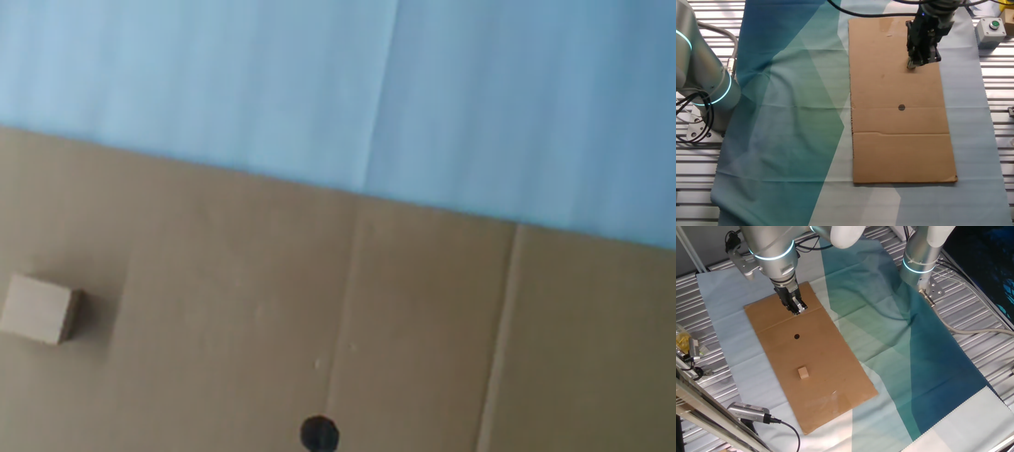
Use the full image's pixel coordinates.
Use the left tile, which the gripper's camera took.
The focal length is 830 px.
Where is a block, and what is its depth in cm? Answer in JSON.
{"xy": [37, 307], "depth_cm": 42.7}
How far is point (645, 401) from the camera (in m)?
0.451
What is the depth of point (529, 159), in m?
0.451
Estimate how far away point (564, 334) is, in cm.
44.9
